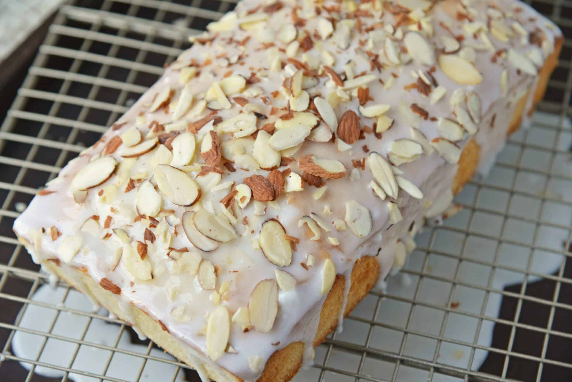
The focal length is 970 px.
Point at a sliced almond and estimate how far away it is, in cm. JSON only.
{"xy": [217, 332], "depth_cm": 33.6}
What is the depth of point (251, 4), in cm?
43.8
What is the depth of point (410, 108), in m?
0.388
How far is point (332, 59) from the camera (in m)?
0.398
